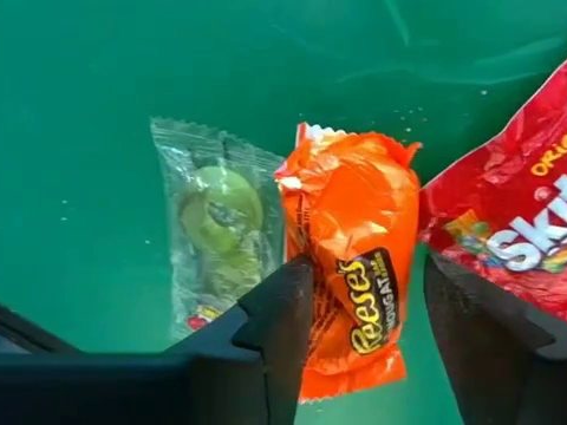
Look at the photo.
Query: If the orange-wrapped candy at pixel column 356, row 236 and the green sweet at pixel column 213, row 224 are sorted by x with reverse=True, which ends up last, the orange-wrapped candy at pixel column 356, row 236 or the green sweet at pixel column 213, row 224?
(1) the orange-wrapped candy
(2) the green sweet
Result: 2
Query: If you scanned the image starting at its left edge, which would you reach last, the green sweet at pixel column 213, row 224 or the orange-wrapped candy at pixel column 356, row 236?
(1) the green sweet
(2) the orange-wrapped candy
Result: 2
